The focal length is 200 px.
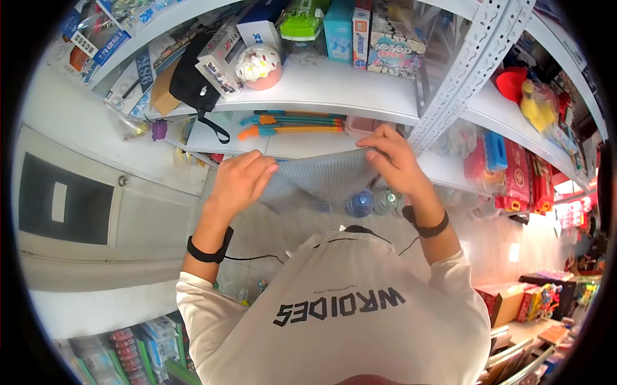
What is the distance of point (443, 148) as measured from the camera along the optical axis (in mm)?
905

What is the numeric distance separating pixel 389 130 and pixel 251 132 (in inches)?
39.51

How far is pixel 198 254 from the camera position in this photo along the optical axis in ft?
1.06

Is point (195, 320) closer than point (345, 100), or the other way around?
point (195, 320)

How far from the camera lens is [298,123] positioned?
1.09 m

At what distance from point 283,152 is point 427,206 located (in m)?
0.88

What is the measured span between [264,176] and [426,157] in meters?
1.09

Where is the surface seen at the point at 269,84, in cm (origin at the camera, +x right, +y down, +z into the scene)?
(-14.2, -34.9, 58.0)

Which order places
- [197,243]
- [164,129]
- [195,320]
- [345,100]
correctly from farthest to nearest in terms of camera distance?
1. [164,129]
2. [345,100]
3. [197,243]
4. [195,320]

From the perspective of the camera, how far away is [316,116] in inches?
41.76

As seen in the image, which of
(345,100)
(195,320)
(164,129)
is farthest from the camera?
(164,129)

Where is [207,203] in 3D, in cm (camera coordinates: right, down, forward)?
(-18.9, 2.5, 31.9)

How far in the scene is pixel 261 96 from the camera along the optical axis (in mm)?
605

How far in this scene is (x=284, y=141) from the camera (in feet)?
3.58

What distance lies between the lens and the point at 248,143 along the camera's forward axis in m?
1.15

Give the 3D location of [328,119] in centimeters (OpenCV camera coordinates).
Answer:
(9.3, -39.4, 106.3)

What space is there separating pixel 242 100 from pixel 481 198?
1.54m

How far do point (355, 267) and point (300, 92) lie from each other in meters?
0.53

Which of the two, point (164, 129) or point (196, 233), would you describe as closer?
point (196, 233)

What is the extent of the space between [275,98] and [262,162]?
15.31 inches

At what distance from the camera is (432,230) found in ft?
1.15

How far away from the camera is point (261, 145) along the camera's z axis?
3.705 feet
